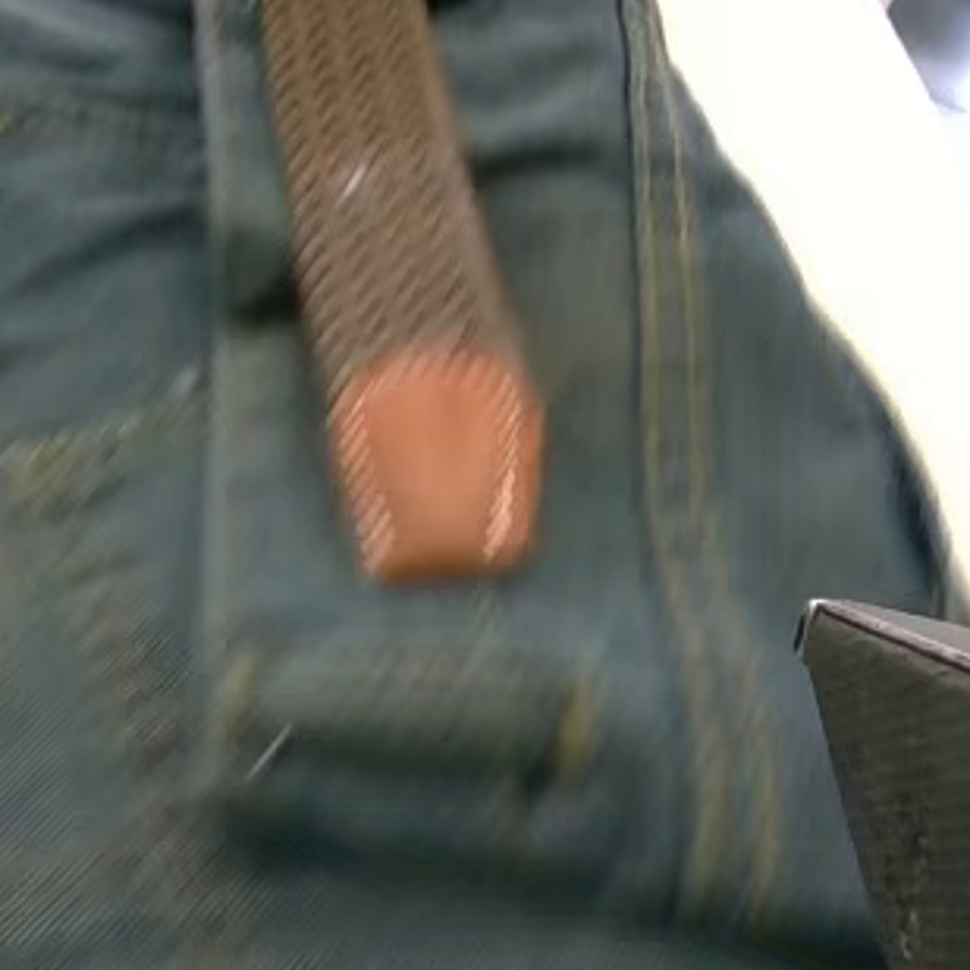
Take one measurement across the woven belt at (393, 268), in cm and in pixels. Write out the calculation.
Physical size ≈ 3.2 cm
Endpoints: (300, 288), (487, 248)
Size in pixels = √((487 − 300)² + (288 − 248)²) = 191 px
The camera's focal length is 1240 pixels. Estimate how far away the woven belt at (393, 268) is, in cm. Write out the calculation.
Distance from the camera = focal length × physical size / size in pixels = 1240 × 3.2 / 191 = 20.8 cm
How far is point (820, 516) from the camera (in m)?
0.21
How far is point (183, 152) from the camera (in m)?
0.24
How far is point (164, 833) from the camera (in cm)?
16.3
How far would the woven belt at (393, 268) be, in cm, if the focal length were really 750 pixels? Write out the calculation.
Distance from the camera = focal length × physical size / size in pixels = 750 × 3.2 / 191 = 12.6 cm
